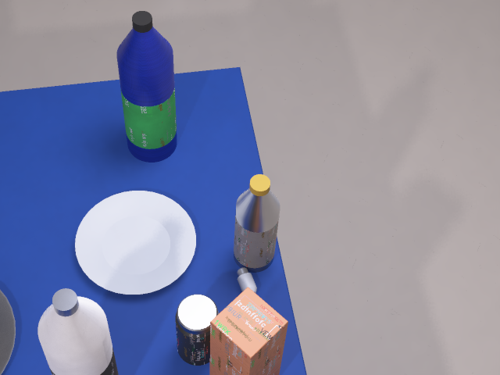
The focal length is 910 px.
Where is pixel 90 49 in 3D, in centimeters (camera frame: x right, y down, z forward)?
(-46.7, -40.3, 265.1)

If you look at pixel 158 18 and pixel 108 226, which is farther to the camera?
pixel 158 18

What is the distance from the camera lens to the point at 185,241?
1487mm

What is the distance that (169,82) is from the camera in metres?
1.443

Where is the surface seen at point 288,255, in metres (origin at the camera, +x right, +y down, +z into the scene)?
(0.098, 0.173, 2.294)

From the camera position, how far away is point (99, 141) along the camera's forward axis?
160.7cm

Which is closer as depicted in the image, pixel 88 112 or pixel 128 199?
pixel 128 199

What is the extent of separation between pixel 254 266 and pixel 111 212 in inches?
10.21

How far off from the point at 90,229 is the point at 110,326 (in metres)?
0.174

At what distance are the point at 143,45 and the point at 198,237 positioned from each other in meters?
0.335

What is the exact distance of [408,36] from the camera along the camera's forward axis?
273.1cm

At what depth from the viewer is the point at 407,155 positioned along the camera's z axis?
97.82 inches

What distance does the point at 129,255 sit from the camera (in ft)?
4.846

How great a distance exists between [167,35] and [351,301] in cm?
99.6

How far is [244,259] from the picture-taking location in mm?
1446

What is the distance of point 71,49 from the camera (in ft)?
8.686
